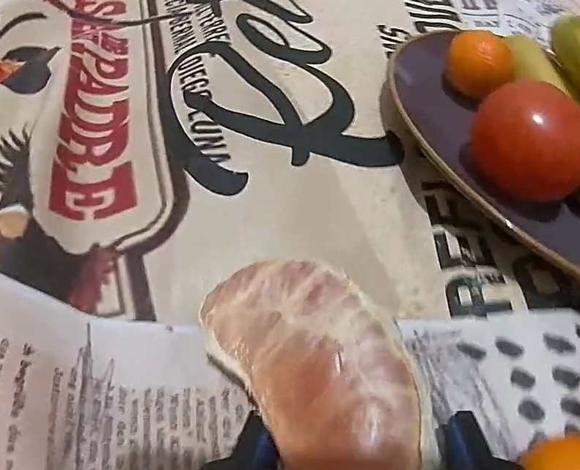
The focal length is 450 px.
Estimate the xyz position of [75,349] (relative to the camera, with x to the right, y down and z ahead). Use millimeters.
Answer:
(-67, 32, 124)

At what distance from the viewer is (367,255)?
15.4cm

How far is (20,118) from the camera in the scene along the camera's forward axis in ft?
0.58

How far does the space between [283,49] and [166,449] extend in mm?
205

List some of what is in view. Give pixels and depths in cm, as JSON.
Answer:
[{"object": "orange segment", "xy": [341, 422], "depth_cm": 10.0}]

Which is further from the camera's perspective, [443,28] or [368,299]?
[443,28]

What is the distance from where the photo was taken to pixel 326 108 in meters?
0.20

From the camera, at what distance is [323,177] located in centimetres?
17.2

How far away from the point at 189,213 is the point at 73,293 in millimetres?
50

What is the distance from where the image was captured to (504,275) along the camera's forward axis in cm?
15.0

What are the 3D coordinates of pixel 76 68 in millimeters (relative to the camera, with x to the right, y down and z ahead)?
(-108, -86, 197)

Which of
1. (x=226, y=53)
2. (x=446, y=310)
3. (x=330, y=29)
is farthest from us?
(x=330, y=29)

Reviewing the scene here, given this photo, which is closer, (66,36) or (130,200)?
(130,200)

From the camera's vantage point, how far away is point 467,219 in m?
0.17

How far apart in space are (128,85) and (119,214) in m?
0.09

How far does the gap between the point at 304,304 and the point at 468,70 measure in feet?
0.48

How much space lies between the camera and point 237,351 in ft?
0.40

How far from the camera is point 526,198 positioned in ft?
0.50
